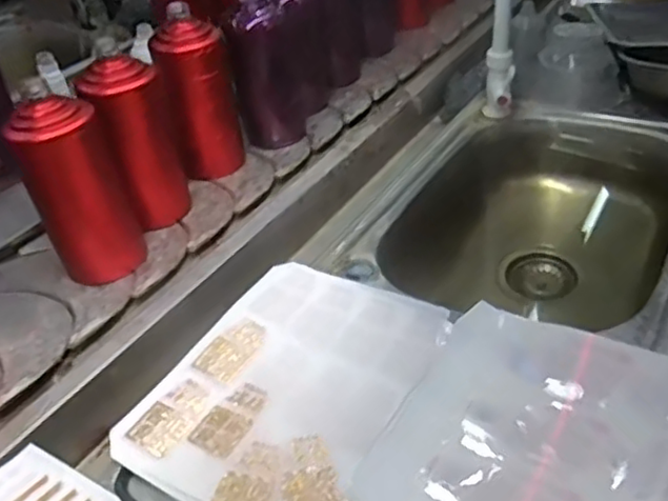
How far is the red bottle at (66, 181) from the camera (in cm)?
64.1
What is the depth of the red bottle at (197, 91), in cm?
78.2
